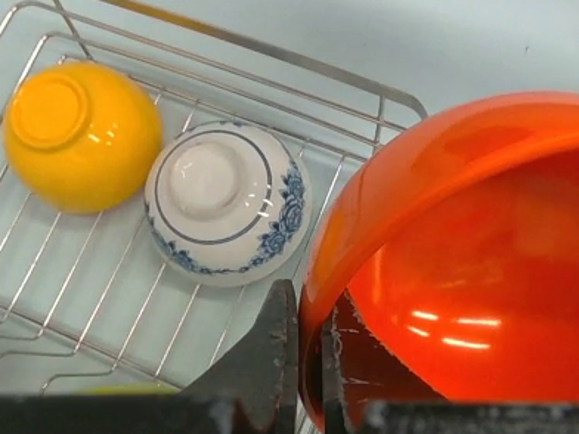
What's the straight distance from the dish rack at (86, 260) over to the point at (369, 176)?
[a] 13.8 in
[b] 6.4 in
[a] 13.8 in
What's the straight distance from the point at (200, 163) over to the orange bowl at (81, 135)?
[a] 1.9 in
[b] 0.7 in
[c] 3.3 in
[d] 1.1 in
[c] 3.3 in
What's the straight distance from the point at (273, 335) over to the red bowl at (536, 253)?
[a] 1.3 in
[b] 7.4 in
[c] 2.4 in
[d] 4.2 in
[d] 4.2 in
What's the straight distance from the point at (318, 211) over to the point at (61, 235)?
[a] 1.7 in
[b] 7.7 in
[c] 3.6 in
[b] 7.7 in
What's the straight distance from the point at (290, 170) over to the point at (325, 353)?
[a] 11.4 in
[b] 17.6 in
[a] 11.4 in
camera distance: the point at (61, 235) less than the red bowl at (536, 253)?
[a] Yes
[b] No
[b] No
